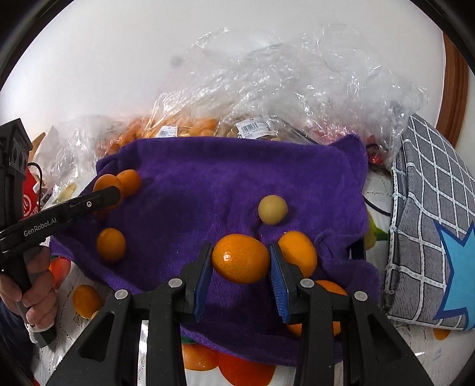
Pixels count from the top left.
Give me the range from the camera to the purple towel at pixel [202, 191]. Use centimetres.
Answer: 21cm
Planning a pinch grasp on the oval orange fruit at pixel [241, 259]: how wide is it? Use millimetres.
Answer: 35mm
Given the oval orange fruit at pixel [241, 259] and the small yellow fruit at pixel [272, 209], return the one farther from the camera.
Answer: the small yellow fruit
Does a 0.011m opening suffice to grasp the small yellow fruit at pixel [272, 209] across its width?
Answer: no
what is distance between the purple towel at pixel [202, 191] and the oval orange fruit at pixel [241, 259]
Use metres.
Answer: 0.13m
